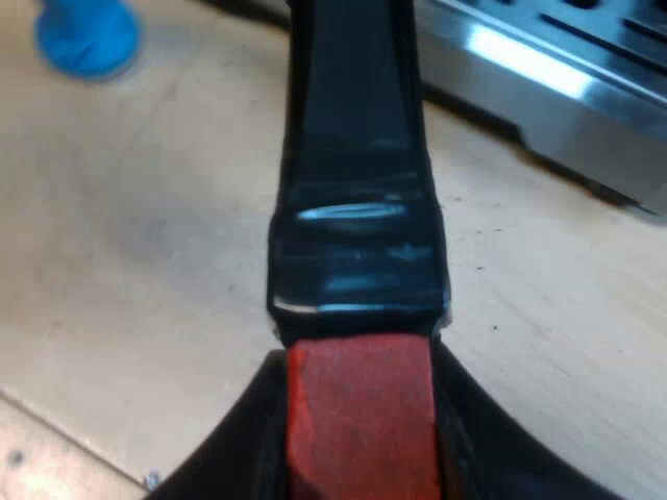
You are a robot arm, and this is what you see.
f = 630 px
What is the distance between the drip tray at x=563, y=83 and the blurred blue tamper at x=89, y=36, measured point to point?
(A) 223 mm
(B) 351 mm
A
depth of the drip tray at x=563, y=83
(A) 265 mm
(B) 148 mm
A
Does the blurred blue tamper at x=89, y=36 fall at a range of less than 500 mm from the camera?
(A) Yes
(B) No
A
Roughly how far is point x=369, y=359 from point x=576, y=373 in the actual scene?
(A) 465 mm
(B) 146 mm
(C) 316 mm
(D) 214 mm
D
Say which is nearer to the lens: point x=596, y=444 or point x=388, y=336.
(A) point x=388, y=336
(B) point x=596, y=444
A
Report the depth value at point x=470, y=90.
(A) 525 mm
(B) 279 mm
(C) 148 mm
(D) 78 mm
B
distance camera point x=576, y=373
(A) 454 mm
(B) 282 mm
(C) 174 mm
B
